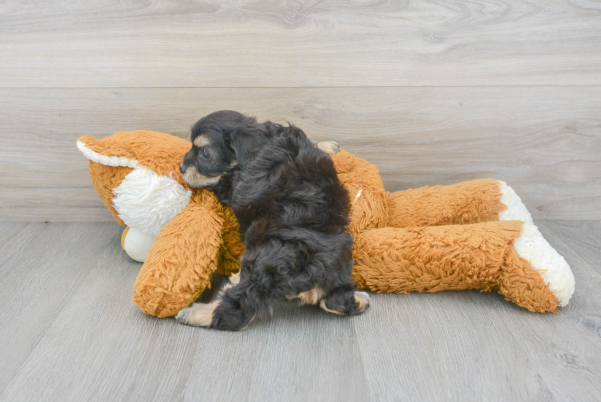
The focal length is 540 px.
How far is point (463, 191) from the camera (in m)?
0.791
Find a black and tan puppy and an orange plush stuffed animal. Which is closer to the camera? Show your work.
Black and tan puppy: pixel (273, 219), depth: about 65.0 cm
Orange plush stuffed animal: pixel (379, 230), depth: about 72.8 cm
Depths: 65.0 < 72.8
Answer: black and tan puppy
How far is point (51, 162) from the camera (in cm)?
89.6
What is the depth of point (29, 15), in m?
0.812
